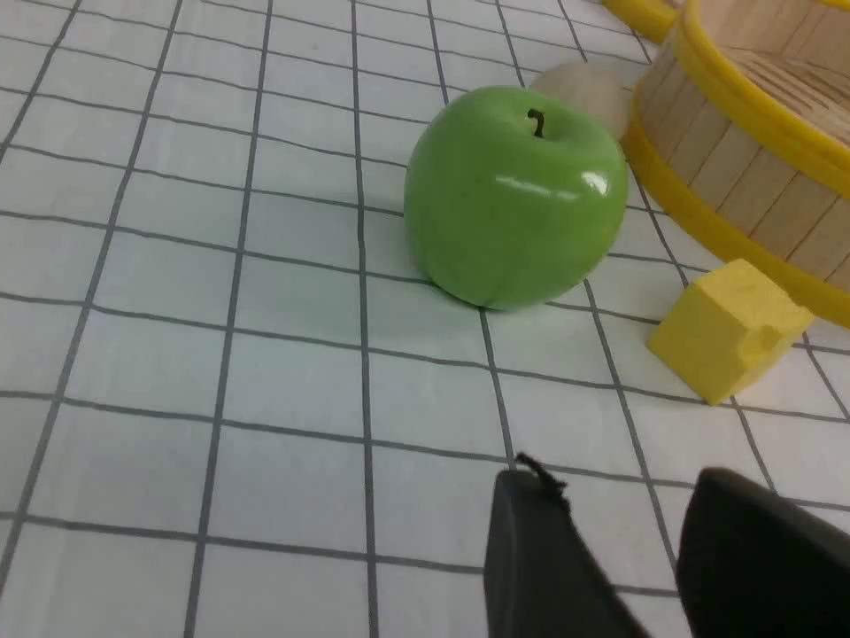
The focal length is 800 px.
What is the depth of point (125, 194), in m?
0.308
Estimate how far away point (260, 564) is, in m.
0.216
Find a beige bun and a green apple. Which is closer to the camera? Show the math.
Beige bun: pixel (583, 89), depth: about 42.0 cm
Green apple: pixel (516, 194), depth: about 26.2 cm
Compare the depths: 26.2 < 42.0
Closer to the camera: green apple
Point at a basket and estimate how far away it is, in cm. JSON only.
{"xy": [738, 186], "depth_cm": 34.8}
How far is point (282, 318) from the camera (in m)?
0.280
